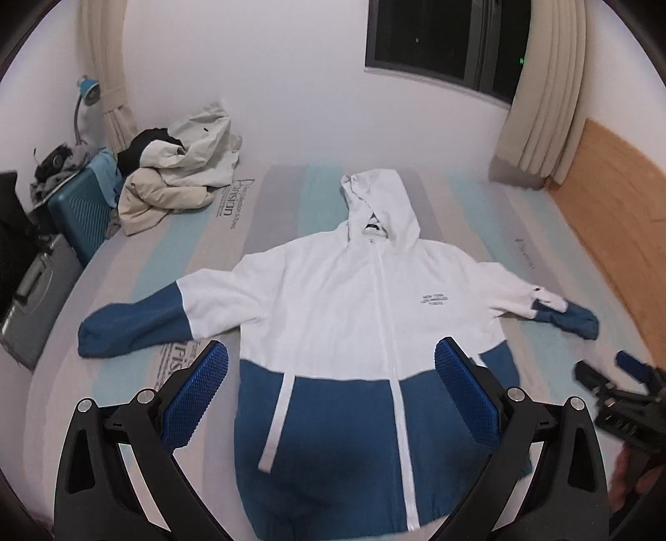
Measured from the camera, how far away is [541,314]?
1.619 feet

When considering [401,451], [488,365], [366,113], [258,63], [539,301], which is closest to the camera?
[401,451]

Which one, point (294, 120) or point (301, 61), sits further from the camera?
point (294, 120)

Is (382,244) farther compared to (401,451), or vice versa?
(382,244)

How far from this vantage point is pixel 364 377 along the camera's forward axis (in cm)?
41.5

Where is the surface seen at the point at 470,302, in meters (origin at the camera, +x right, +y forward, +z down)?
(0.323, 0.526, 0.063)

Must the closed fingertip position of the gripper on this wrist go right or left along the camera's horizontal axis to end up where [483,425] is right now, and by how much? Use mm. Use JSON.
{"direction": "right", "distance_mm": 50}

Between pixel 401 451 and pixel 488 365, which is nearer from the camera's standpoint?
pixel 401 451

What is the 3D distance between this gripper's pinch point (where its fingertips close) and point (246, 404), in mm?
309

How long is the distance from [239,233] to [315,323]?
35.7cm

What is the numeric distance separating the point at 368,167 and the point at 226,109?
614mm

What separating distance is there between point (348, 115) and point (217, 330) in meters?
0.840

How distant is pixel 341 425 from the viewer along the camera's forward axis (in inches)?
13.77

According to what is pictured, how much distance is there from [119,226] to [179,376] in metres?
0.979

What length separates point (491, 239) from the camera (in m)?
0.720

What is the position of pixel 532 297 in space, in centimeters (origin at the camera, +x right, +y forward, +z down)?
(53.5, 52.5, 5.9)

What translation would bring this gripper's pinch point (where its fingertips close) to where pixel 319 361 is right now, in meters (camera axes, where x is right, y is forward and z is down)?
(-0.019, 0.304, 0.117)

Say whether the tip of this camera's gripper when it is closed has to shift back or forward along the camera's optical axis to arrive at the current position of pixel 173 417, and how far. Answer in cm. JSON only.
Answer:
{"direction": "back", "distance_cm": 7.0}

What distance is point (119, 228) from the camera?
68.8cm

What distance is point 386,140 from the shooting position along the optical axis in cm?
89.3

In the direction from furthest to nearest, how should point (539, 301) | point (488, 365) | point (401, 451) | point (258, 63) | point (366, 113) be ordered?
point (366, 113) → point (258, 63) → point (539, 301) → point (488, 365) → point (401, 451)

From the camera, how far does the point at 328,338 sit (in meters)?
0.470

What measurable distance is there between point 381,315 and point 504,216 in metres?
0.712

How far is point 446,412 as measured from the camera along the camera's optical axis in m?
0.355

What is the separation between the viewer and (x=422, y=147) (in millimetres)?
911

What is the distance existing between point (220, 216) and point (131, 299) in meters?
0.367

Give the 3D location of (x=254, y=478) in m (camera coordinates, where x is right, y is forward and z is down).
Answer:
(-0.110, 0.271, 0.294)
